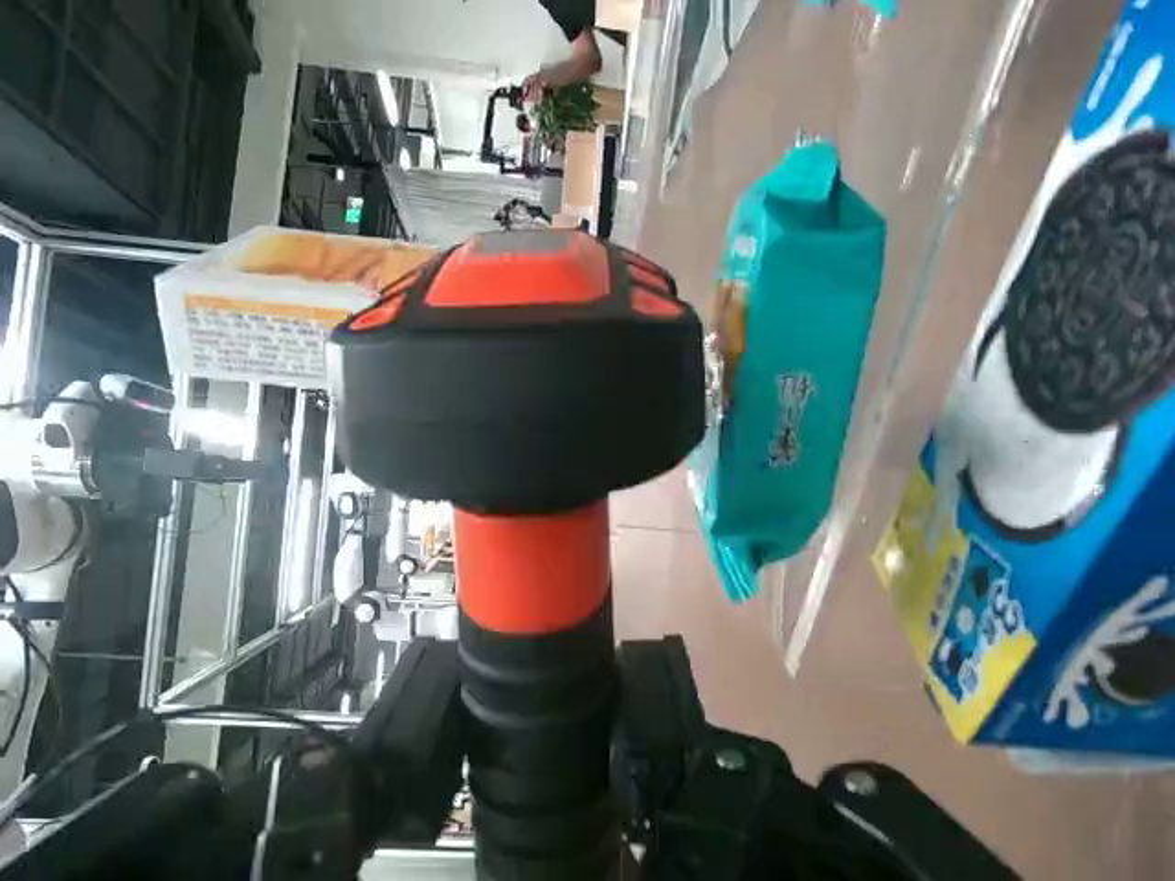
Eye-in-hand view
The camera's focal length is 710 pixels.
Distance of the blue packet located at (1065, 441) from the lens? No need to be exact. Approximately 13 centimetres.
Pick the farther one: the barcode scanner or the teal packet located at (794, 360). The teal packet.
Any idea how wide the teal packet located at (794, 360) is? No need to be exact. Approximately 4 centimetres.
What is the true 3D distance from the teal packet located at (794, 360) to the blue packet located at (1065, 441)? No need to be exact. Approximately 7 centimetres.
